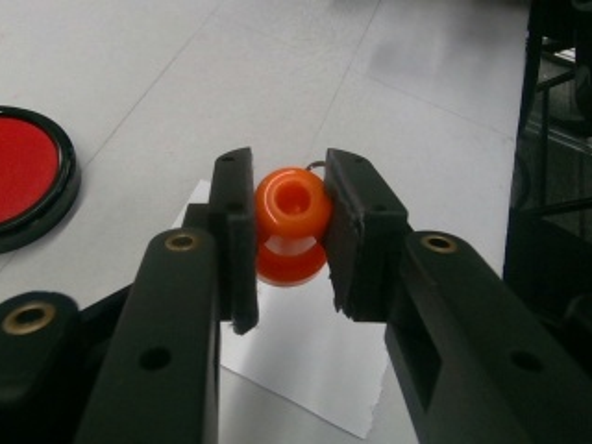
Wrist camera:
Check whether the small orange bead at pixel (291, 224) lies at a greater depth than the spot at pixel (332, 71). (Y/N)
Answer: N
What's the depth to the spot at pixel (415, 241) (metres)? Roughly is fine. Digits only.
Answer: 0.08
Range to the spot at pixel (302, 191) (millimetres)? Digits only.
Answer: 97
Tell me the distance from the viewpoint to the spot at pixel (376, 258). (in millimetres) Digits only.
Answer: 82
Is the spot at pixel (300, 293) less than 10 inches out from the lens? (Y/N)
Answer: Y
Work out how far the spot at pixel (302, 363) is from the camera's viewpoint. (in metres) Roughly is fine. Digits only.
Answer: 0.16
